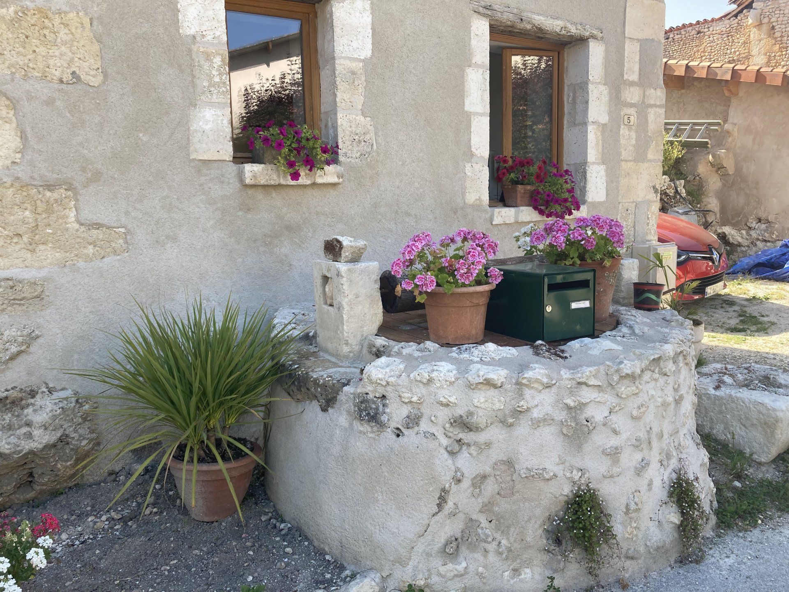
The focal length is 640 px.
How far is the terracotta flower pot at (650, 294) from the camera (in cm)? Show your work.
Edge pixels: (633, 285), (664, 285)
True size ~ 19.4 cm
Size in pixels = 664 - 633 = 31 px
Depth = focal length * true size / size in pixels = 640 * 19.4 / 31 = 400.5 cm
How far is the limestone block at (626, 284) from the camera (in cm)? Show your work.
Edge pixels: (632, 258), (621, 305)
True size ~ 31.5 cm
Size in pixels = sqrt((632 - 621)**2 + (305 - 258)**2) = 48 px
Depth = focal length * true size / size in pixels = 640 * 31.5 / 48 = 420.0 cm
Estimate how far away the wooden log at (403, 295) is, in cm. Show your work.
Edge pixels: (383, 271), (420, 309)
True size ~ 30.3 cm
Size in pixels = sqrt((420 - 383)**2 + (309 - 271)**2) = 53 px
Depth = focal length * true size / size in pixels = 640 * 30.3 / 53 = 365.9 cm
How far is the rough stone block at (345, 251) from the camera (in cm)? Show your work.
Edge pixels: (323, 246), (366, 248)
True size ~ 20.6 cm
Size in pixels = sqrt((366 - 323)**2 + (248 - 246)**2) = 43 px
Depth = focal length * true size / size in pixels = 640 * 20.6 / 43 = 306.6 cm
